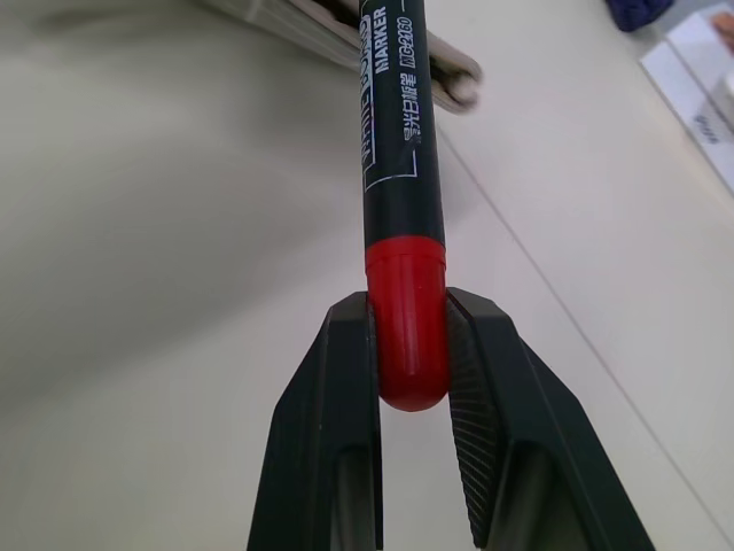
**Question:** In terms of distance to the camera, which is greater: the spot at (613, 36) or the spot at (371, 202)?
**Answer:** The spot at (613, 36)

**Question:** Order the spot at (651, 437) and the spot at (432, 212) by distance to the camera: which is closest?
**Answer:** The spot at (432, 212)

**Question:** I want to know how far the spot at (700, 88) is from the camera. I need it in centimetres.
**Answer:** Approximately 39.9 centimetres

